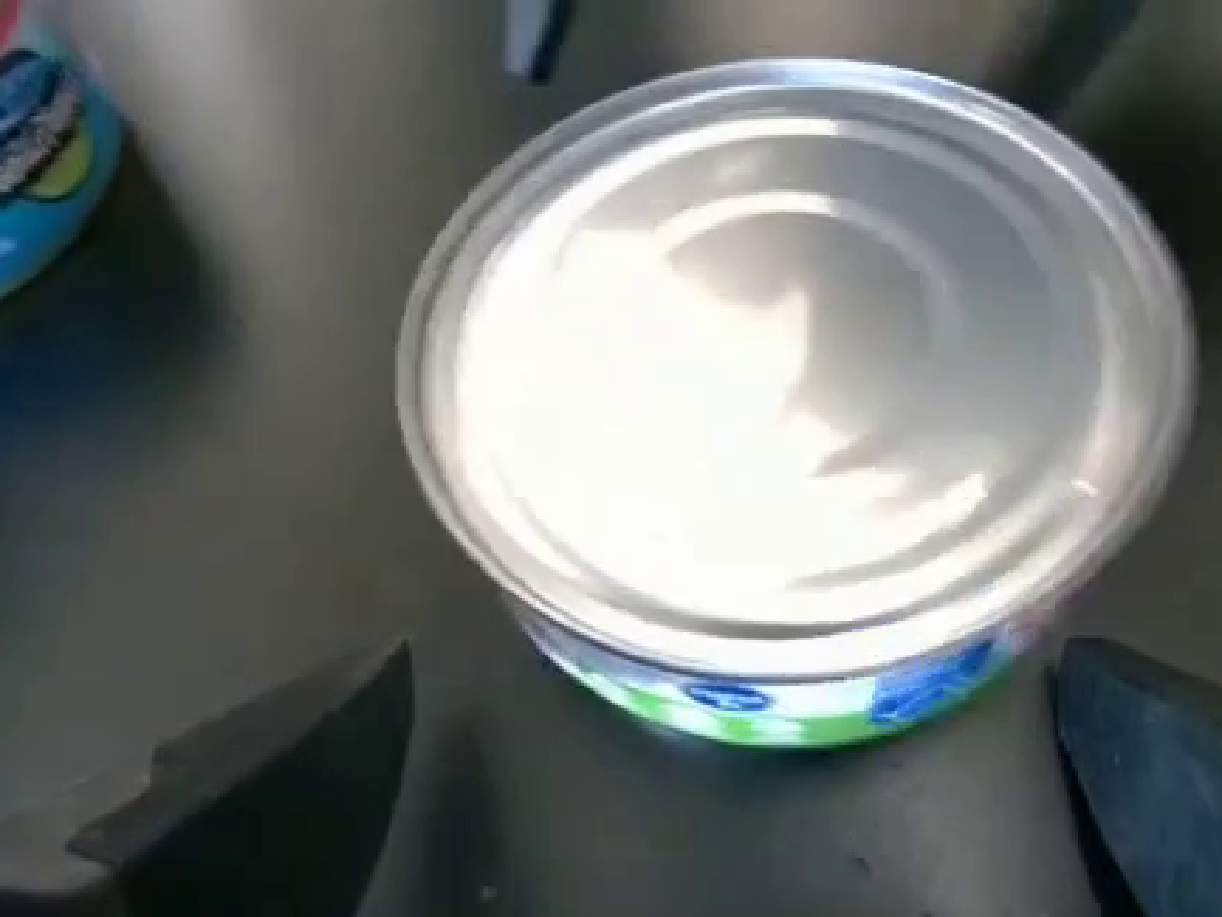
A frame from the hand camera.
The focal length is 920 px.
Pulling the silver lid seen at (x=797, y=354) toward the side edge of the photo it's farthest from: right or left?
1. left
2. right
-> 1
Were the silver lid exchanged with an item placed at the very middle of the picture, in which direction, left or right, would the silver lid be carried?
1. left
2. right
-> 1
